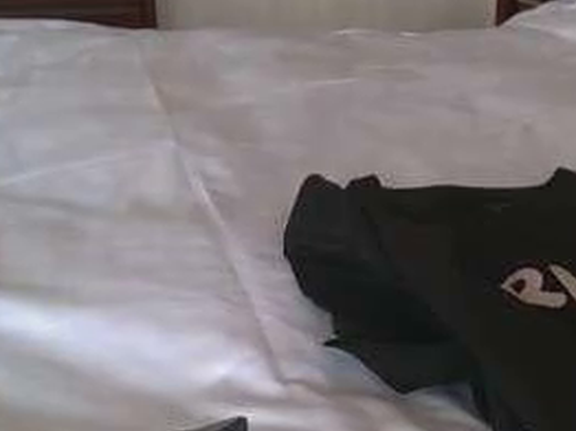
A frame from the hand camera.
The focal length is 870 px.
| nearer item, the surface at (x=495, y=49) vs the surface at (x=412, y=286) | The surface at (x=412, y=286). |
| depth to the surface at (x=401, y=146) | 887mm. |
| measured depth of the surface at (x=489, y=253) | 603mm. |
